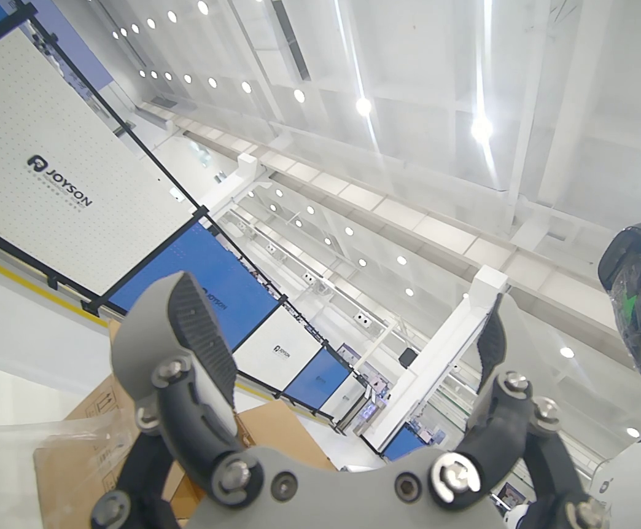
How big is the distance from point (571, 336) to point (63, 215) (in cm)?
1079.9

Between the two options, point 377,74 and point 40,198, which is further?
point 377,74

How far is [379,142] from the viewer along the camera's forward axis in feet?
32.377

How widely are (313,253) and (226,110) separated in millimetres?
7496

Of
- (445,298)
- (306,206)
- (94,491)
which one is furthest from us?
(306,206)

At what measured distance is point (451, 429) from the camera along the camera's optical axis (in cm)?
882.5

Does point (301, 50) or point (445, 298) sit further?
point (445, 298)

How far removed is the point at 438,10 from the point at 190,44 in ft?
32.713

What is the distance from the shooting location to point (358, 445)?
679.0cm

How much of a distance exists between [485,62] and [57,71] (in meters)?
7.471

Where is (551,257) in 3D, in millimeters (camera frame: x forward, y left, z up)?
(7839, -6655, 218)

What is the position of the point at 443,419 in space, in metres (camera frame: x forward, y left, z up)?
(9.131, -4.080, -5.169)

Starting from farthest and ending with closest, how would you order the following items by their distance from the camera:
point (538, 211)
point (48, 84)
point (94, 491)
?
1. point (538, 211)
2. point (48, 84)
3. point (94, 491)

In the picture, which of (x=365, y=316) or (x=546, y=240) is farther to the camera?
(x=365, y=316)

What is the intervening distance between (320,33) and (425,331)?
33.176ft

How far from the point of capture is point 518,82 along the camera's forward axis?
595.8 centimetres

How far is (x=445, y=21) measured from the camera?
618.8 centimetres

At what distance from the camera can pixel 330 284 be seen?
1090.1 centimetres

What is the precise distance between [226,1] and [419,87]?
6.688 m

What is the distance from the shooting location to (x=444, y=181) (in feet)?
29.704

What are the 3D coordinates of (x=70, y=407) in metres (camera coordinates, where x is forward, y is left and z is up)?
(0.531, 0.455, -0.257)

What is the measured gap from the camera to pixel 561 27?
15.540 feet

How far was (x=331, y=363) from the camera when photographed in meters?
5.269
